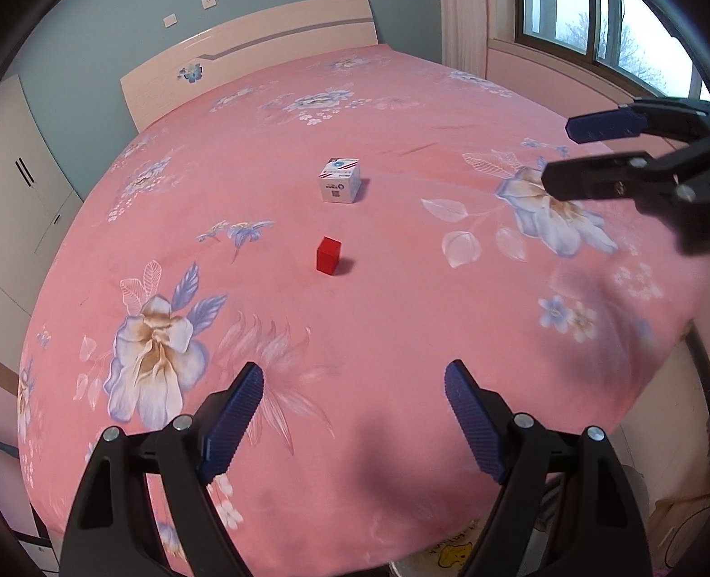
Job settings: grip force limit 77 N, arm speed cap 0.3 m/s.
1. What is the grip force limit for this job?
77 N
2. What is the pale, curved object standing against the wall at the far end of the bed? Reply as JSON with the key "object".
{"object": "headboard"}
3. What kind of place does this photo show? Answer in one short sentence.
It shows a bedroom with a large bed.
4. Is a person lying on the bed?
No, nobody is.
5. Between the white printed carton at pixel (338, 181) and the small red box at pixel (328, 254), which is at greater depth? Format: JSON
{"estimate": "white printed carton"}
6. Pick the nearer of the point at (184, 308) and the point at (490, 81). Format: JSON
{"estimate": "point at (184, 308)"}
